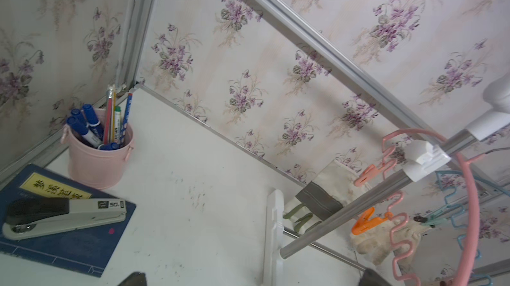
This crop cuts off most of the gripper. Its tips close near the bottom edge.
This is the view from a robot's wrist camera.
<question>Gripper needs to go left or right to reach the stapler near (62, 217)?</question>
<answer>Left</answer>
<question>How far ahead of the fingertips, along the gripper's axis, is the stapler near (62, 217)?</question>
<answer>0.191 m</answer>
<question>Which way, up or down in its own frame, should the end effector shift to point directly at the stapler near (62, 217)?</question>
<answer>Down</answer>
